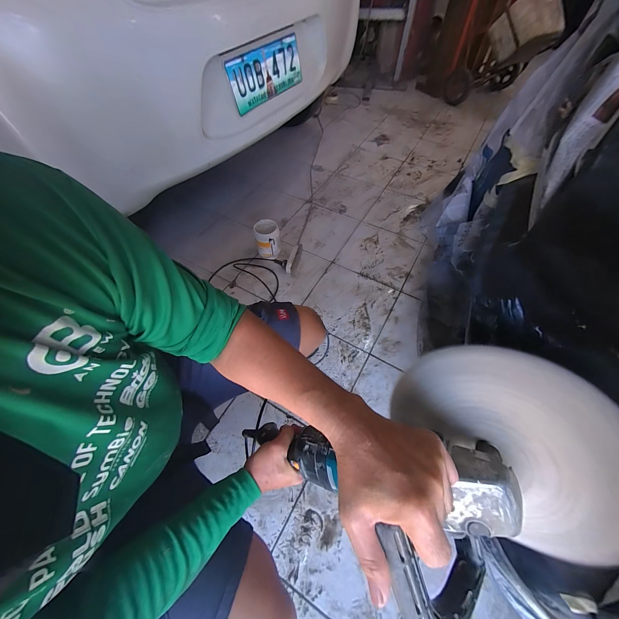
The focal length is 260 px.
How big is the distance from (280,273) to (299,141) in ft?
3.210

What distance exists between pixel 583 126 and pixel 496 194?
0.290 meters

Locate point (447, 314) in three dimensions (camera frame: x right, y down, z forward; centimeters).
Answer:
(29.5, 1.0, 55.5)

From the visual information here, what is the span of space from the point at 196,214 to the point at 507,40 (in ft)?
6.679

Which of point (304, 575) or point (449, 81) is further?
point (449, 81)

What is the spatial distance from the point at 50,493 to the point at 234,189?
4.051ft

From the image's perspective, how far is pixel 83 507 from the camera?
24.1cm

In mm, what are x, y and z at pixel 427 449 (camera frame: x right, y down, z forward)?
(108, 129, 239)

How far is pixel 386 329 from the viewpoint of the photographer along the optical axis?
91.5 centimetres

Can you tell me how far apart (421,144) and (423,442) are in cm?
178.8

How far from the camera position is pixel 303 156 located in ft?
4.749

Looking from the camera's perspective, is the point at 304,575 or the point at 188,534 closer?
the point at 188,534

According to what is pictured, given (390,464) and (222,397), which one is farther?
(222,397)

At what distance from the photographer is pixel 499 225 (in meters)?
0.442

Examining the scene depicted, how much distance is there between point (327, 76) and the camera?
1102mm

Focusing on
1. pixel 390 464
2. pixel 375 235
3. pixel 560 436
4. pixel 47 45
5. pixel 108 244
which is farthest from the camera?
pixel 375 235

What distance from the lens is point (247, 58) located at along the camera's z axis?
801 millimetres

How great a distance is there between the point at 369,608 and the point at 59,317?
79.7 centimetres

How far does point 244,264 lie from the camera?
105.8cm

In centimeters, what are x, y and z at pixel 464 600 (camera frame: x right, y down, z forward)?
(16.3, 30.6, 27.3)

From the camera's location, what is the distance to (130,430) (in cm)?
26.9

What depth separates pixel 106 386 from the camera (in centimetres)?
23.7

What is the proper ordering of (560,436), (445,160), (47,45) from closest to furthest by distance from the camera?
(560,436)
(47,45)
(445,160)
